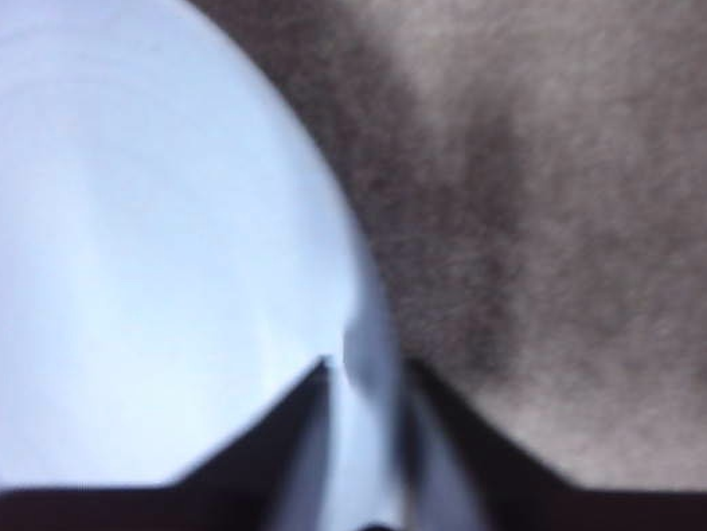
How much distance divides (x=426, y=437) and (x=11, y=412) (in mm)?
149

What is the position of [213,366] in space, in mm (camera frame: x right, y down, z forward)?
(-36, 26, 158)

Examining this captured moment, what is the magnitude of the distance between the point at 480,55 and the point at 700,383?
7.6cm

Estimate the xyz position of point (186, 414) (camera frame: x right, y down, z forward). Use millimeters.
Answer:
(-45, 40, 165)

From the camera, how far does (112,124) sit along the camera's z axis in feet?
0.505

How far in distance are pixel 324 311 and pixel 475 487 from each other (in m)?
0.070

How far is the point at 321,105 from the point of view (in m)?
0.135

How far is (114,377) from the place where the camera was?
0.171 m

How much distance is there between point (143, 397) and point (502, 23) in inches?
5.14

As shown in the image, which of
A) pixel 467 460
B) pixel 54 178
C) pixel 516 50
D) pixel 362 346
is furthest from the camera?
pixel 54 178

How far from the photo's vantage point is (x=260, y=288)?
0.148 meters

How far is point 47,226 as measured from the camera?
16.8 cm

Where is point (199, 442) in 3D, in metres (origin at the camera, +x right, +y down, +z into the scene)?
(-0.041, 0.048, 0.165)

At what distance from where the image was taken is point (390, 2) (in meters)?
0.122

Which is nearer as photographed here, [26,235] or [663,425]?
[663,425]

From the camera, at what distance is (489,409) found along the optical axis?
135 mm

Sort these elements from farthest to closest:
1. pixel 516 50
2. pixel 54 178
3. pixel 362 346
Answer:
1. pixel 54 178
2. pixel 362 346
3. pixel 516 50

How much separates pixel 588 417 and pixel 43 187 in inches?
5.82

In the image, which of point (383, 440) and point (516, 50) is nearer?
point (516, 50)

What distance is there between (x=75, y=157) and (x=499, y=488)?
13.5cm

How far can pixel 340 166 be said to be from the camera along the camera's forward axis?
0.447ft

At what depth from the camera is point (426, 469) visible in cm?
9.8

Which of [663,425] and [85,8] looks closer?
[663,425]
